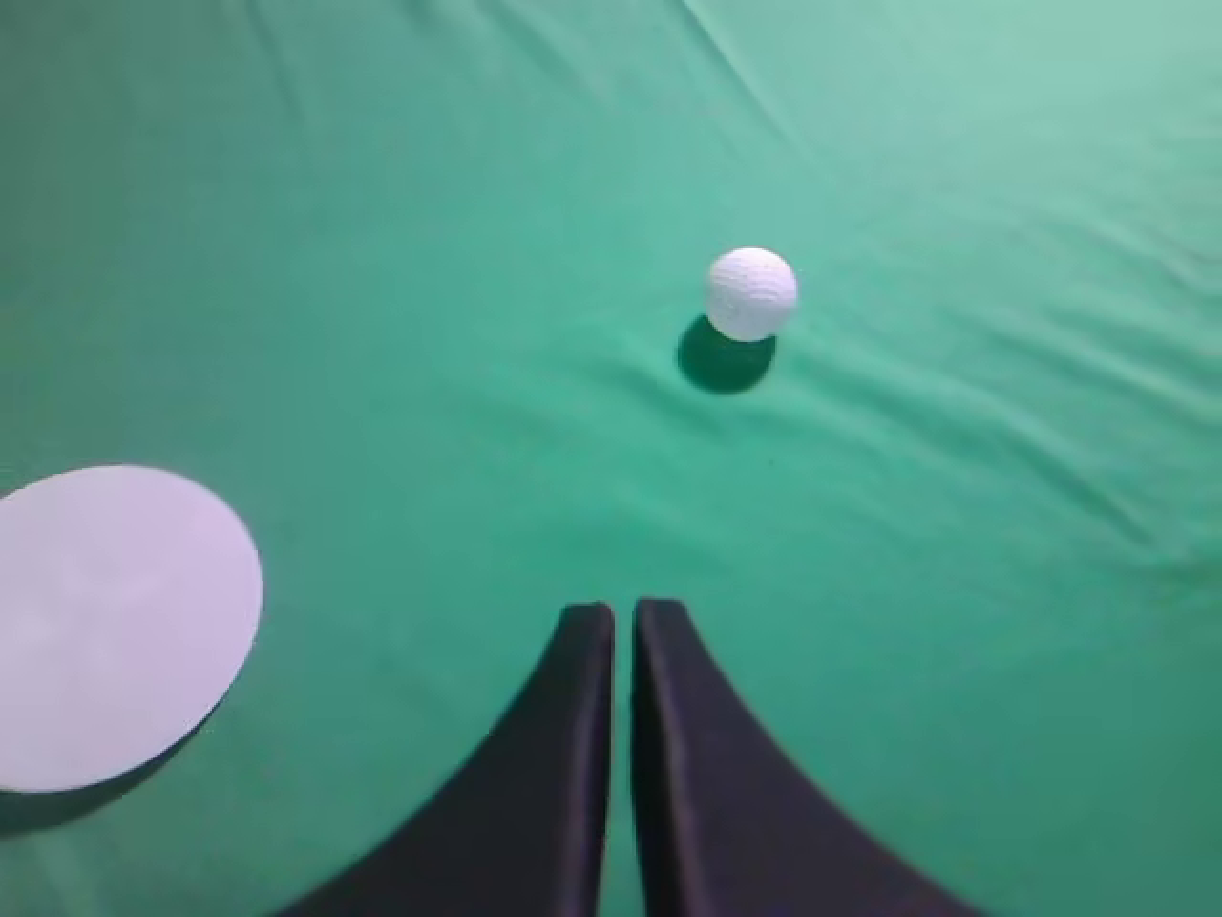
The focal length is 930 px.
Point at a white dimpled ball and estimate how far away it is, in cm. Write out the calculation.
Pixel: (753, 285)
Edge pixels: (752, 249), (752, 341)
Apparent span = 341 - 249 = 92 px
Physical span: about 3.7 cm
Distance = focal length * physical span / apparent span = 930 * 3.7 / 92 = 37.4 cm
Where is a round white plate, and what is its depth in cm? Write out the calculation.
Pixel: (128, 568)
Edge pixels: (131, 467), (131, 768)
Apparent span = 768 - 467 = 301 px
Physical span: about 10.9 cm
Distance = focal length * physical span / apparent span = 930 * 10.9 / 301 = 33.7 cm
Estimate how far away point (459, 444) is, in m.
0.37
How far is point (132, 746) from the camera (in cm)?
30.6
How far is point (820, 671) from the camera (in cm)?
32.7
